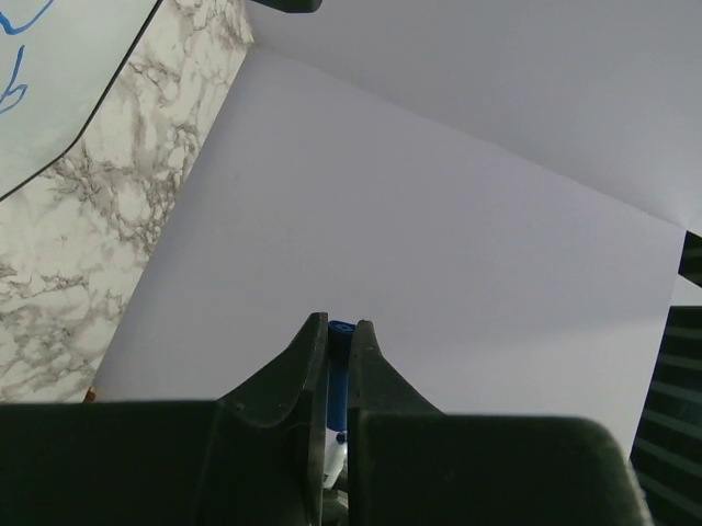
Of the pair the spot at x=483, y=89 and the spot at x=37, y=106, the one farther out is the spot at x=483, y=89.
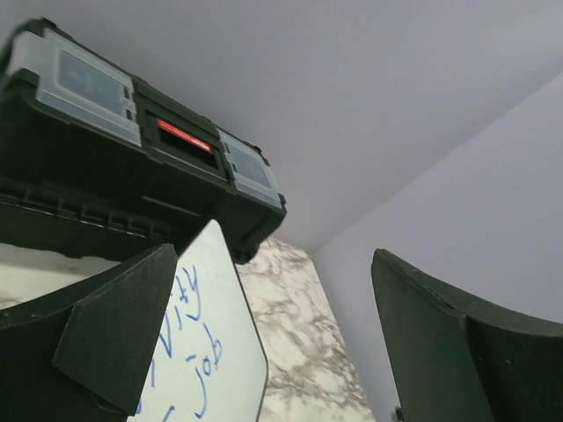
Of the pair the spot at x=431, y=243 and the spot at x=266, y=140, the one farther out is the spot at x=431, y=243.
